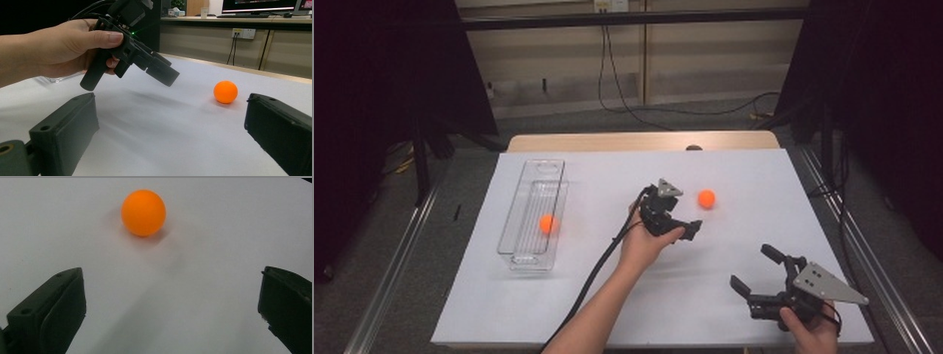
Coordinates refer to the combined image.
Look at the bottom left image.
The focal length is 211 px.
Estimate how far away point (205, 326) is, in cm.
15.5
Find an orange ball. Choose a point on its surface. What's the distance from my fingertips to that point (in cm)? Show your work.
Where the fingertips would meet: at (169, 278), depth ≈ 11.4 cm
Orange ball: at (142, 212), depth ≈ 17.2 cm
Ahead = object depth - fingertip depth = 17.2 - 11.4 = 5.8 cm
Right of the fingertips ≈ -1.6 cm
Down from the fingertips ≈ -5.0 cm
Distance = sqrt(ahead^2 + right^2 + down^2) = sqrt(5.8^2 + (-1.6)^2 + (-5.0)^2) = 7.8 cm
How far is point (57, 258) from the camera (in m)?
0.171
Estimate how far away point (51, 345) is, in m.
0.065
